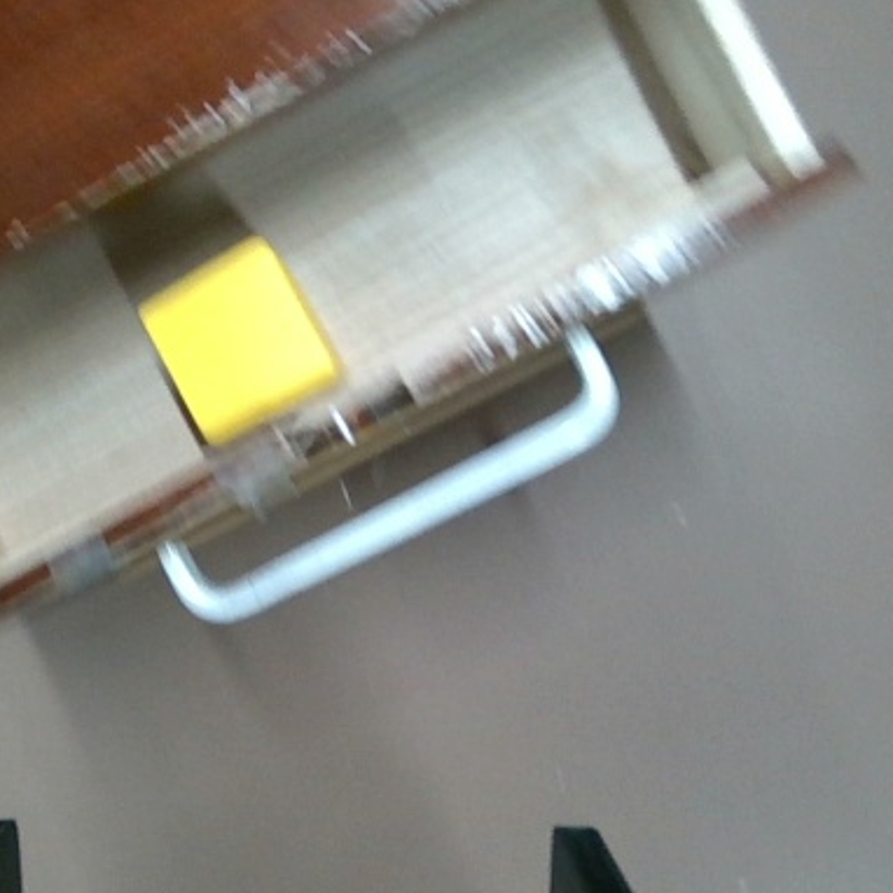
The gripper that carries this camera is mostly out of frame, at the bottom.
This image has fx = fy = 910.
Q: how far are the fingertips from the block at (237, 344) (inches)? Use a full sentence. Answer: The block at (237, 344) sits 7.0 inches from the gripper's fingertips.
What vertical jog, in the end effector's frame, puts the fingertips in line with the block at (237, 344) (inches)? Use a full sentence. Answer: For the arm to point straight at the block at (237, 344), its up/down shift in the gripper frame is 4.0 inches up.
